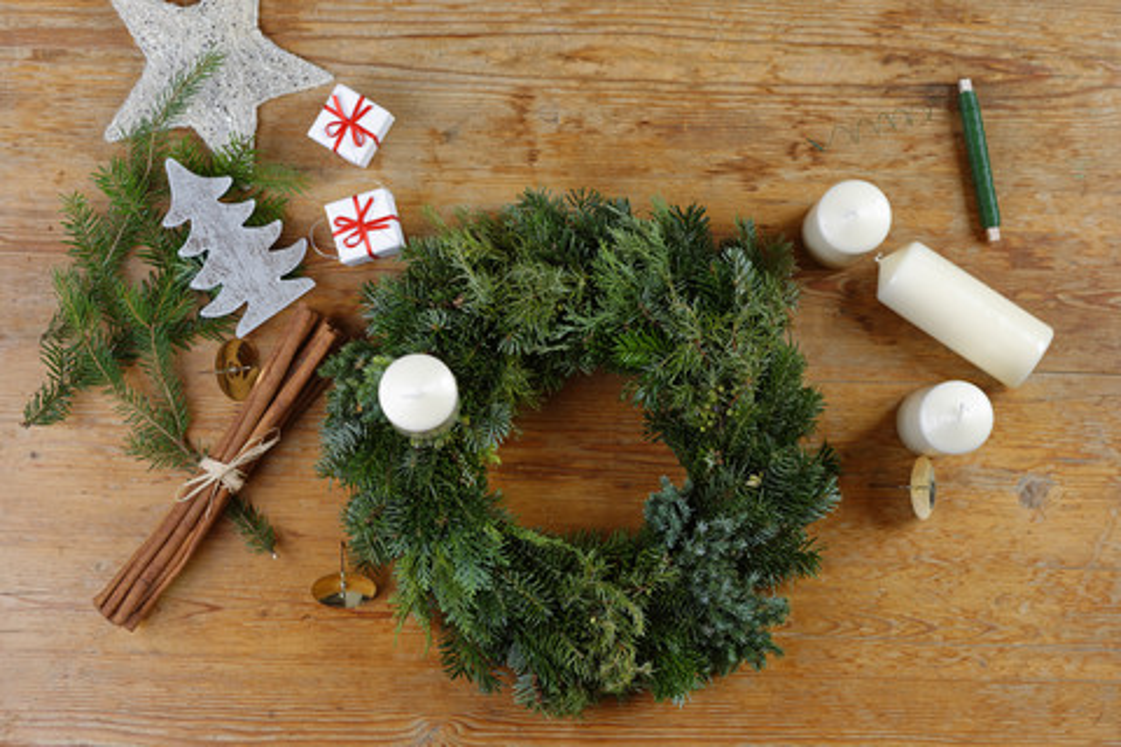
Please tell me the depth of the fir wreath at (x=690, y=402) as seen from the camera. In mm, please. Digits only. 597
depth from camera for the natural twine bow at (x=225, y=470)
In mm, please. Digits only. 650
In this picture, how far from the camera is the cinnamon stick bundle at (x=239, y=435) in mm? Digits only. 658
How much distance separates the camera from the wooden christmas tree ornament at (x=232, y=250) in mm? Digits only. 657
